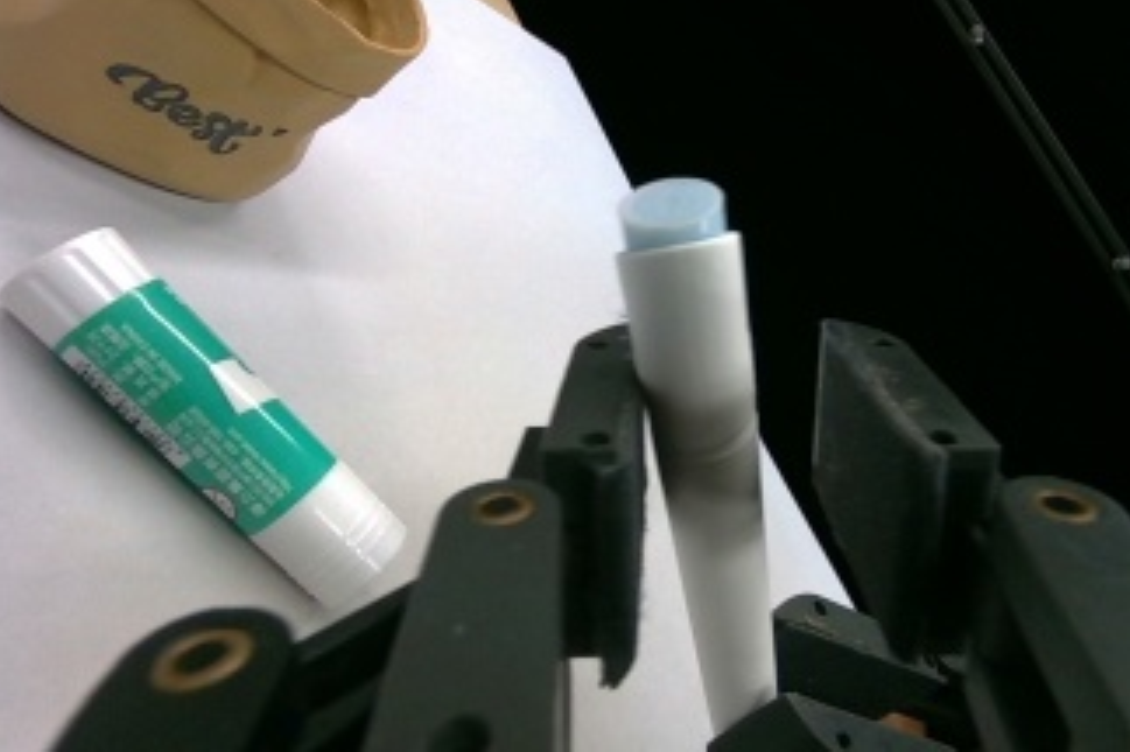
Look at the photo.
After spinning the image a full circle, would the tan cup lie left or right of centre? left
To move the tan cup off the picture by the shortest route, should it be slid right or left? left
